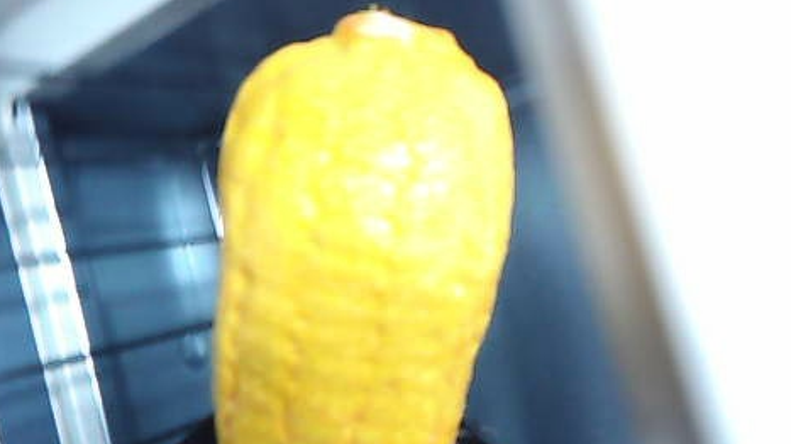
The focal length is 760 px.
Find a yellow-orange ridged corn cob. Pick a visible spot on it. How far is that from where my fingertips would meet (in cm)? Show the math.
Where the fingertips would meet: at (332, 428), depth ≈ 13.4 cm
Yellow-orange ridged corn cob: at (366, 165), depth ≈ 7.8 cm
Forward = object depth − fingertip depth = 7.8 − 13.4 = -5.6 cm
Right of the fingertips ≈ 0.4 cm
Down from the fingertips ≈ -3.8 cm
Total distance = √(forward² + right² + down²) = √((-5.6)² + 0.4² + (-3.8)²) = 6.8 cm
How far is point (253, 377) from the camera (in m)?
0.088
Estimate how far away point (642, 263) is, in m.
0.131
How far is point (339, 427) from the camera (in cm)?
8.7
